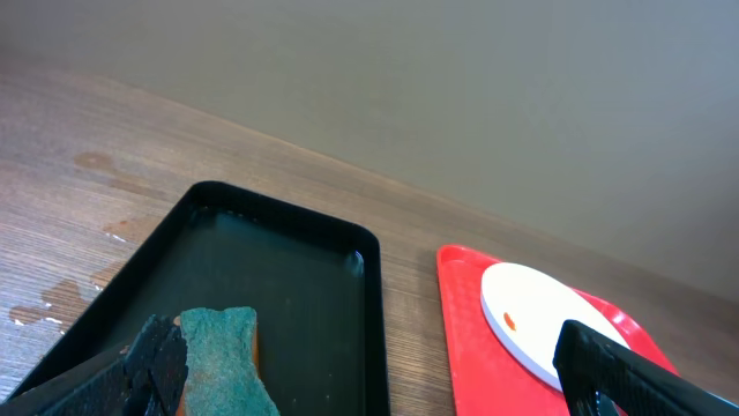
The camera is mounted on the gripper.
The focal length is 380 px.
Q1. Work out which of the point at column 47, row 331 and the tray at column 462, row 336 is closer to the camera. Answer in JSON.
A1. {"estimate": "point at column 47, row 331"}

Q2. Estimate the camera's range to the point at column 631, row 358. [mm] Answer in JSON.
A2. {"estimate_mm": 72}

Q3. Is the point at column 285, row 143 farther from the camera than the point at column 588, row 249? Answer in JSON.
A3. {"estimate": false}

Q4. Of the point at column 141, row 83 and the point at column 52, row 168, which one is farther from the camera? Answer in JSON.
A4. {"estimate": "point at column 141, row 83"}

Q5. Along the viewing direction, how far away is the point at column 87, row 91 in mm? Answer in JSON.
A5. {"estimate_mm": 494}

